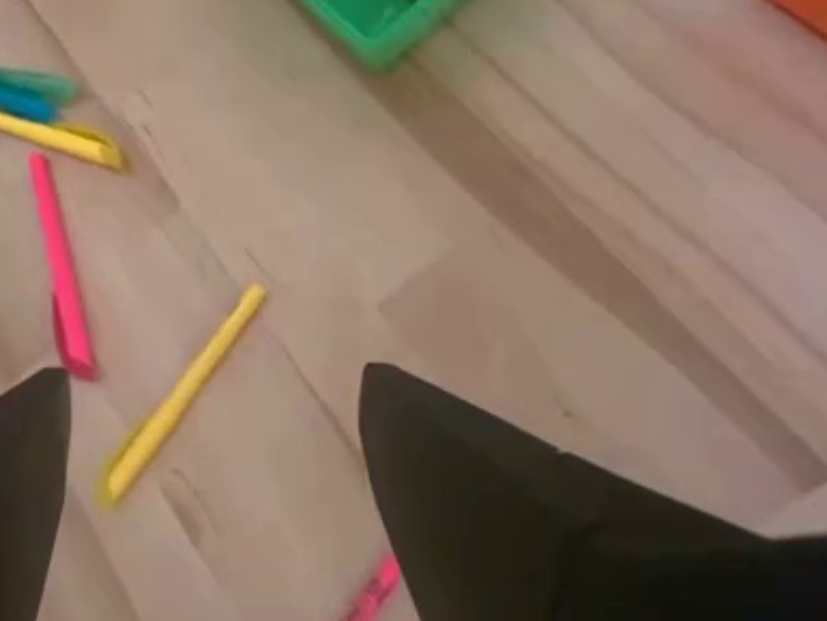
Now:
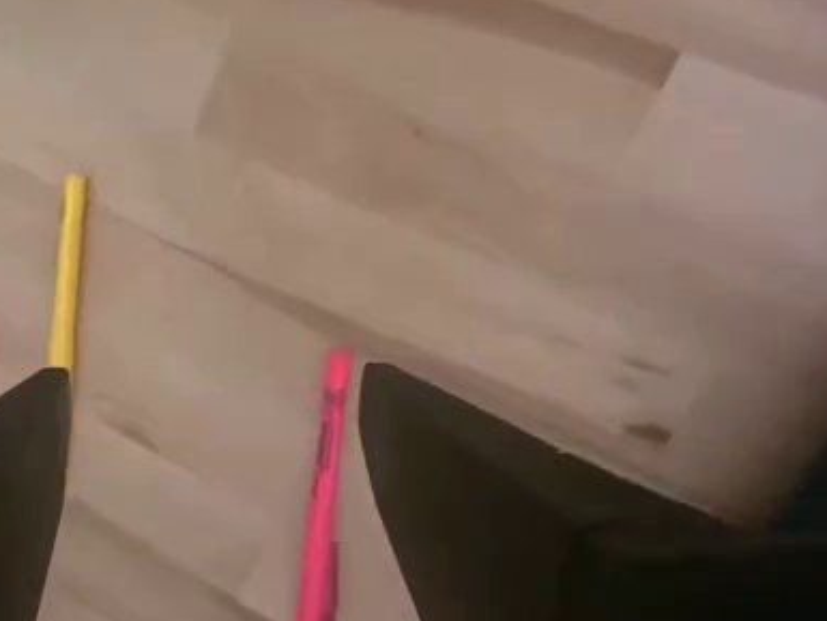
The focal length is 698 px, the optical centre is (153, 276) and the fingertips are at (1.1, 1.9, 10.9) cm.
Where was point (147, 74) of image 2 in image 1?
[361, 242]
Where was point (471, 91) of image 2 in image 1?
[630, 403]
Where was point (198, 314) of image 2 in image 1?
[298, 455]
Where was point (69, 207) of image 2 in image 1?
[240, 309]
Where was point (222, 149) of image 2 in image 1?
[392, 334]
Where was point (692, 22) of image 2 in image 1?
out of view
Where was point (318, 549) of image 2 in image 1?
out of view
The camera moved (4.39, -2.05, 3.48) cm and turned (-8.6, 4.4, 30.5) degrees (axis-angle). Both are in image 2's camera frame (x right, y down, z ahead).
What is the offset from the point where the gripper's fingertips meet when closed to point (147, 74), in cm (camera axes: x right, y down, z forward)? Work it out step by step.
Match in image 1: (361, 242)
Lens distortion: small
Without the rotation = (361, 242) rotated by (8.6, -4.4, -30.5) degrees = (238, 53)
Shift in x = 238 - 147 = 91 px
Pixels from centre = 238 - 153 = 85 px
Depth = (focal length · move right - pixels from centre · move ahead) / shift = (698 · 4.39 - 85 · 3.48) / 91 = (3064.22 - 295.8) / 91 = 2768.42 / 91 = 30.4 cm
Right of the camera = (x - centre x) · depth / focal length = (147 - 153) · 30.4 / 698 = -0.3 cm
Down from the camera = (y - centre y) · depth / focal length = (74 - 276) · 30.4 / 698 = -8.8 cm
Offset = (right, down, depth) - fingertips = (-0.3, -8.8, 30.4) - (1.1, 1.9, 10.9) = (-1.4, -10.7, 19.5) cm
Is that point where the fingertips would close? no
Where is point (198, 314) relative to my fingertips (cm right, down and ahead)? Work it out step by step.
Match in image 1: (298, 455)
Lens distortion: small
Without the rotation = (298, 455) rotated by (8.6, -4.4, -30.5) degrees = (284, 269)
Shift in x = 284 - 198 = 86 px
Pixels from centre = 284 - 153 = 131 px
Depth = (focal length · move right - pixels from centre · move ahead) / shift = (698 · 4.39 - 131 · 3.48) / 86 = (3064.22 - 455.88) / 86 = 2608.34 / 86 = 30.3 cm
Right of the camera = (x - centre x) · depth / focal length = (198 - 153) · 30.3 / 698 = 2.0 cm
Down from the camera = (y - centre y) · depth / focal length = (314 - 276) · 30.3 / 698 = 1.6 cm
Offset = (right, down, depth) - fingertips = (2.0, 1.6, 30.3) - (1.1, 1.9, 10.9) = (0.9, -0.3, 19.4) cm
Is that point where the fingertips would close? no
